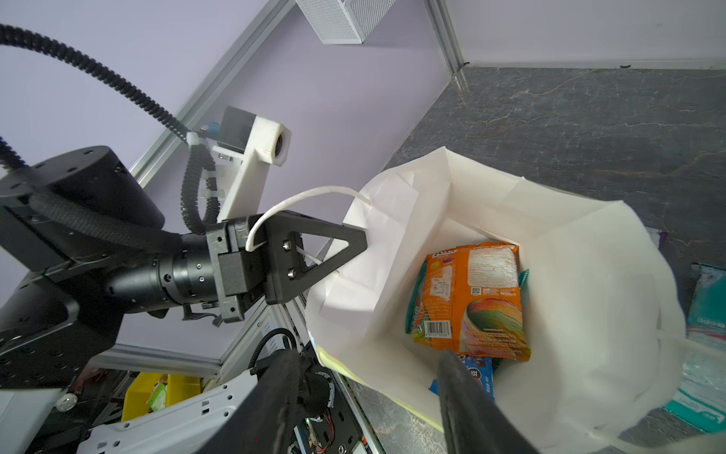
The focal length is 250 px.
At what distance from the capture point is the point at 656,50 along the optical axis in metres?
0.412

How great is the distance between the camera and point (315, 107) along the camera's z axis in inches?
22.22

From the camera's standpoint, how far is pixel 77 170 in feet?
0.502

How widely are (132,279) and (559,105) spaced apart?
0.652 meters

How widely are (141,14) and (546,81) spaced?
0.715 meters

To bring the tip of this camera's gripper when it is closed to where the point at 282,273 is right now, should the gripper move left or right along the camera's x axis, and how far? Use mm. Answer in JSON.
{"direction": "left", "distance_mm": 64}

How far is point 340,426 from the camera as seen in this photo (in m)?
0.422

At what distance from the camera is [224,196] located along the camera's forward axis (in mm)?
199

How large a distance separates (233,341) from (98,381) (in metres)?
0.667

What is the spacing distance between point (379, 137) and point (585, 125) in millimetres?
423

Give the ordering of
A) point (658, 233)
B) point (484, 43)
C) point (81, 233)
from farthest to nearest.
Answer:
point (484, 43)
point (658, 233)
point (81, 233)

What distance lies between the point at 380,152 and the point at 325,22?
12.58 inches

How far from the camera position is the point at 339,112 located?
59.8 centimetres

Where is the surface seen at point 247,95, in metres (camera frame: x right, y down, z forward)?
(-0.229, -0.221, 0.490)

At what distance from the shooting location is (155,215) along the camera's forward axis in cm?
19.5

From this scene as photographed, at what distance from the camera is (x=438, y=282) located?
341mm

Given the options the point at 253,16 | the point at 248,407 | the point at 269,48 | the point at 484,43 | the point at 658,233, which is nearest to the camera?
the point at 248,407

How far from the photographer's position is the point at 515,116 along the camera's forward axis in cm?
51.9

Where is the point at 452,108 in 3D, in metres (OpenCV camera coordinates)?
(0.213, -0.257, 0.636)

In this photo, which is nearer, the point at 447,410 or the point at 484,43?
the point at 447,410

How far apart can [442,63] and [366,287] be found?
69.4 centimetres

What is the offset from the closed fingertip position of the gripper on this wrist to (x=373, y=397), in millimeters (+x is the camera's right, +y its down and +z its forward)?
(12, 227, 329)

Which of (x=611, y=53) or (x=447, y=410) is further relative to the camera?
(x=611, y=53)

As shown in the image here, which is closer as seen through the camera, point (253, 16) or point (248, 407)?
point (248, 407)

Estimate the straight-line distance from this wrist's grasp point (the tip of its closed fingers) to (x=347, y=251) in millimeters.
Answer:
123

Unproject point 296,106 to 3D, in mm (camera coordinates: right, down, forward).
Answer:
(-151, -225, 542)

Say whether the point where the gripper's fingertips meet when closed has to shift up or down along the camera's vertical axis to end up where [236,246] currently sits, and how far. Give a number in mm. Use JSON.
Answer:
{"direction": "up", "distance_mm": 33}
